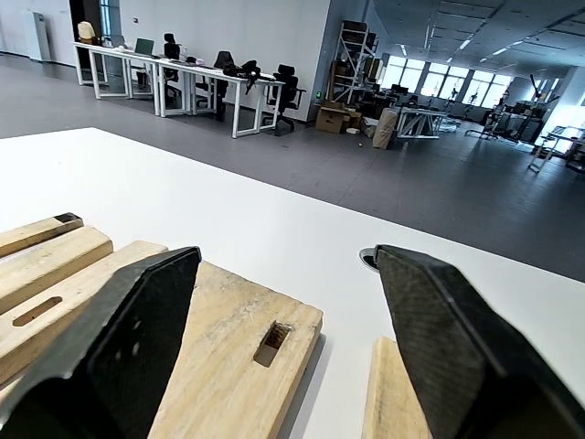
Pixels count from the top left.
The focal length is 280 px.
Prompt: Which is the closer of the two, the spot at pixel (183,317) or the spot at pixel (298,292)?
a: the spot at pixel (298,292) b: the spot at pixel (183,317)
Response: b: the spot at pixel (183,317)

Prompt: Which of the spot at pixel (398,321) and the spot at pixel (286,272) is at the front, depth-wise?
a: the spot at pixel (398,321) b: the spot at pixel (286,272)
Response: a: the spot at pixel (398,321)

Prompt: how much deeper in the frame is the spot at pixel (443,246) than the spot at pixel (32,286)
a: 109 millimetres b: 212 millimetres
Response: b: 212 millimetres

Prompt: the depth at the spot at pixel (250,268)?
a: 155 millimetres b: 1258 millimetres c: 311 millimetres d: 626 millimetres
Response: c: 311 millimetres

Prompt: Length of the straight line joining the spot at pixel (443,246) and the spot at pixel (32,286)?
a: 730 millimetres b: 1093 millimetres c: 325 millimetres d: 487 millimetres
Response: d: 487 millimetres

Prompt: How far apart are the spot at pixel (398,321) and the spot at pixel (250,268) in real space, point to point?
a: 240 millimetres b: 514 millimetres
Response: a: 240 millimetres

